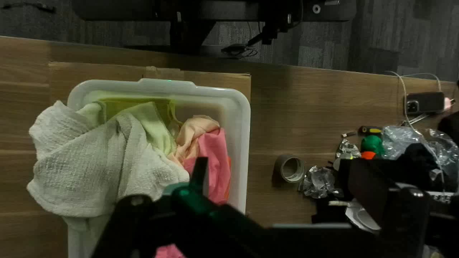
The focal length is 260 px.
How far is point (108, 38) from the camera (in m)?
1.27
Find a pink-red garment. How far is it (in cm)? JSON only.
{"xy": [211, 141], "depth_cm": 43.4}
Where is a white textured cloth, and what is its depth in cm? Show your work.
Position in the image: (99, 165)
Opposite edges: (106, 213), (110, 119)
Apparent size = sqrt((110 - 106)^2 + (213 - 119)^2) = 94 px
True size: about 14.3 cm
Distance from the camera = focal length * true size / apparent size = 260 * 14.3 / 94 = 39.6 cm
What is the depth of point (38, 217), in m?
0.70
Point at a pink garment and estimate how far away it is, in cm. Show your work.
Position in the image: (199, 124)
Opposite edges: (173, 161), (208, 116)
Apparent size = sqrt((208 - 173)^2 + (161 - 116)^2) = 57 px
True size: about 9.7 cm
Distance from the camera = focal length * true size / apparent size = 260 * 9.7 / 57 = 44.2 cm
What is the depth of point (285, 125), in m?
0.85
